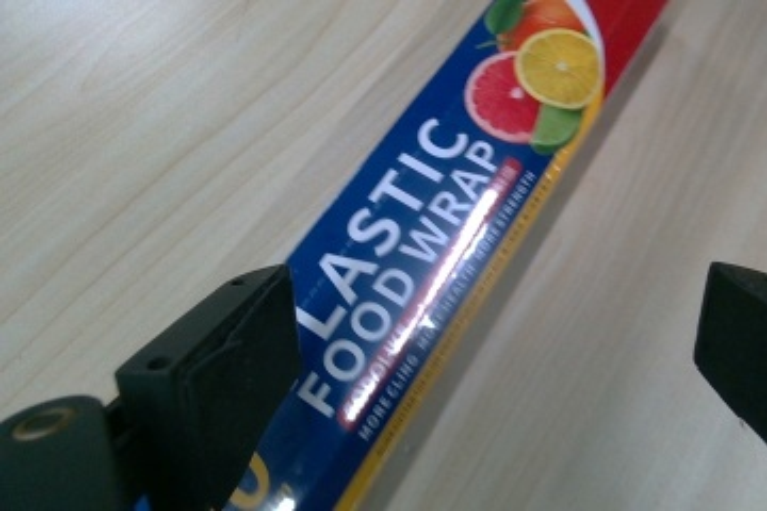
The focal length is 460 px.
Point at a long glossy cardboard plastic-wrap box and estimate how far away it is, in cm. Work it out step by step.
Position in the image: (397, 260)
Edges: (344, 190), (490, 282)
Size in the image = √((490 − 344)² + (282 − 190)²) = 173 px
Physical size ≈ 4.8 cm
Distance from the camera = focal length × physical size ÷ size in the image = 460 × 4.8 ÷ 173 = 12.8 cm
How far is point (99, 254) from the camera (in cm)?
16.5
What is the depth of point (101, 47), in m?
0.19
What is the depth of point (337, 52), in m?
0.20
